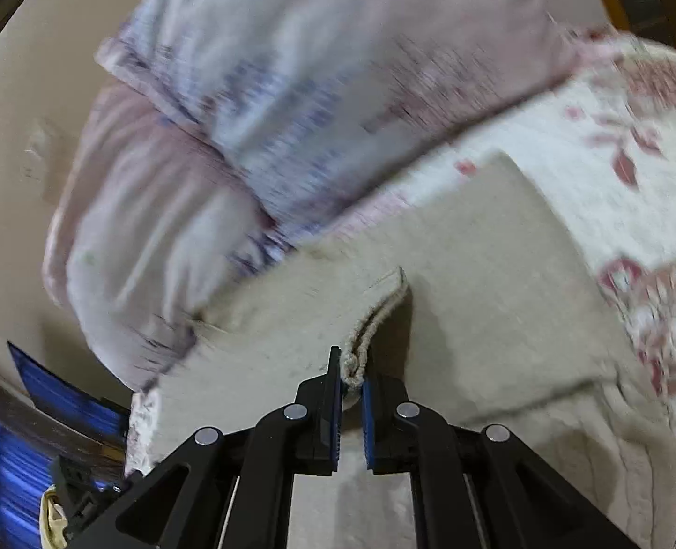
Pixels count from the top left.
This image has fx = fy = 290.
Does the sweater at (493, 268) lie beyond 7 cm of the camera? Yes.
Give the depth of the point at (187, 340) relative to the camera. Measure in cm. About 37.3 cm.
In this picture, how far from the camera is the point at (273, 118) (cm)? About 22.6 cm.
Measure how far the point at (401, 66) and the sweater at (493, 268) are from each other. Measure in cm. About 17.9 cm.
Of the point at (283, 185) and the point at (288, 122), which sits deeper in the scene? The point at (283, 185).
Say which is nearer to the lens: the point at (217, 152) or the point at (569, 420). The point at (569, 420).
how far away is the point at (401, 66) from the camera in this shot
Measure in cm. About 18.7 cm.
